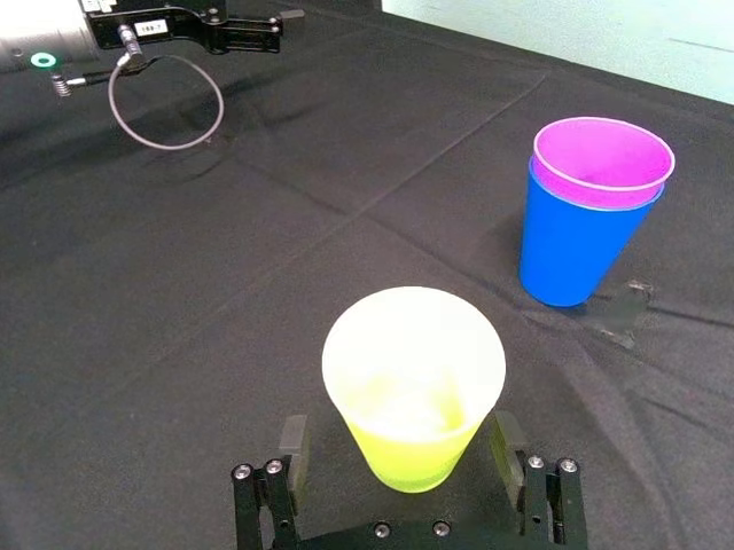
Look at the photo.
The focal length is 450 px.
Compute the depth of point (526, 36) in camera coordinates.
1) 78.7 cm
2) 46.7 cm
1) 78.7 cm
Compute the depth of point (243, 433) in camera coordinates.
1) 41.5 cm
2) 23.0 cm
2) 23.0 cm
Compute the depth of point (86, 221) in camera coordinates.
1) 19.8 cm
2) 63.1 cm
3) 35.3 cm
3) 35.3 cm
Compute the depth of point (500, 230) in camera coordinates.
1) 14.7 cm
2) 32.1 cm
2) 32.1 cm
